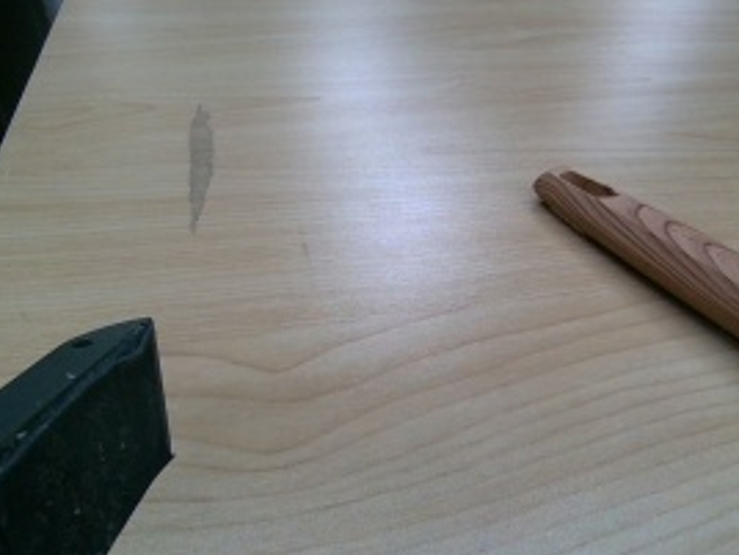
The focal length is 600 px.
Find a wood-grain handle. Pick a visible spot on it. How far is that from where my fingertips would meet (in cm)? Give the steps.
Where the fingertips would meet: at (450, 342), depth ≈ 11.2 cm
Wood-grain handle: at (704, 271), depth ≈ 17.5 cm
Forward = object depth - fingertip depth = 17.5 - 11.2 = 6.3 cm
Right of the fingertips ≈ 8.0 cm
Down from the fingertips ≈ -1.9 cm
Total distance = √(forward² + right² + down²) = √(6.3² + 8.0² + (-1.9)²) = 10.4 cm
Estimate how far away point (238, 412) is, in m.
0.148
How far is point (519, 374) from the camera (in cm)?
16.1
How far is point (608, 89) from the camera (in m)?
0.299
